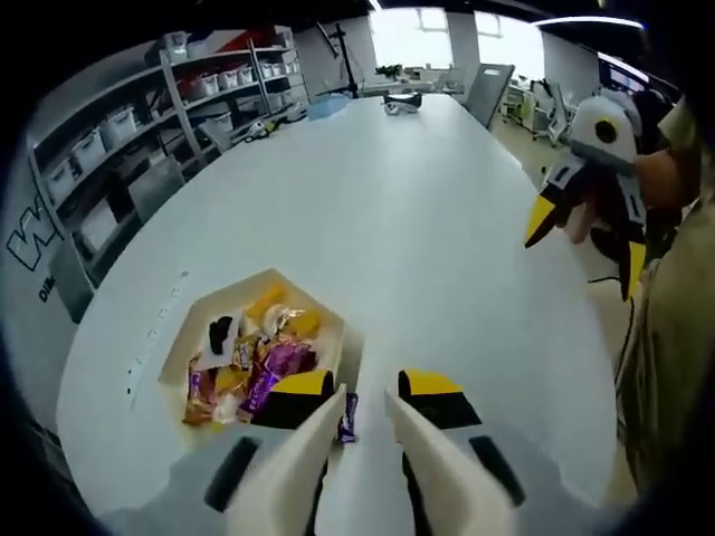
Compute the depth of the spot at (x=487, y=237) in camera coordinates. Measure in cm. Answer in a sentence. In camera coordinates, the spot at (x=487, y=237) has a depth of 26.6 centimetres.
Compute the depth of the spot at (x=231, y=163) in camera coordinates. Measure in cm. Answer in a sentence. In camera coordinates, the spot at (x=231, y=163) has a depth of 74.2 centimetres.
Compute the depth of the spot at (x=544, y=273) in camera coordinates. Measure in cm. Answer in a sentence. In camera coordinates, the spot at (x=544, y=273) has a depth of 21.3 centimetres.
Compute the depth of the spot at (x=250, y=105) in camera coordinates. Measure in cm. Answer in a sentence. In camera coordinates, the spot at (x=250, y=105) has a depth of 255.8 centimetres.
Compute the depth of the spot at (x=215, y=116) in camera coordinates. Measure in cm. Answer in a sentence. In camera coordinates, the spot at (x=215, y=116) has a depth of 208.4 centimetres.
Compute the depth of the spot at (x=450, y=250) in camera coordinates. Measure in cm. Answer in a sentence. In camera coordinates, the spot at (x=450, y=250) has a depth of 26.1 centimetres.
